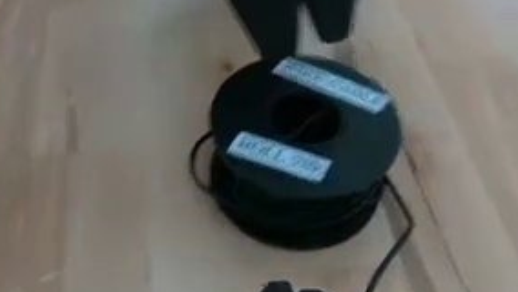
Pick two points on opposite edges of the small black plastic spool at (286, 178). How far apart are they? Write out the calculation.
Physical size ≈ 5.7 cm
Edge pixels: (264, 242), (317, 92)
Size in pixels = √((317 − 264)² + (242 − 92)²) = 159 px
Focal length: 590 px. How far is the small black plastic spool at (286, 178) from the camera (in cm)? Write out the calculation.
Distance from the camera = focal length × physical size ÷ size in pixels = 590 × 5.7 ÷ 159 = 21.2 cm
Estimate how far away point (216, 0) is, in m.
0.30
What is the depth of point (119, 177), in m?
0.23
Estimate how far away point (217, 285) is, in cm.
20.5
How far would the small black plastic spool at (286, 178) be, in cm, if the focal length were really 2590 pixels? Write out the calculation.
Distance from the camera = focal length × physical size ÷ size in pixels = 2590 × 5.7 ÷ 159 = 92.8 cm
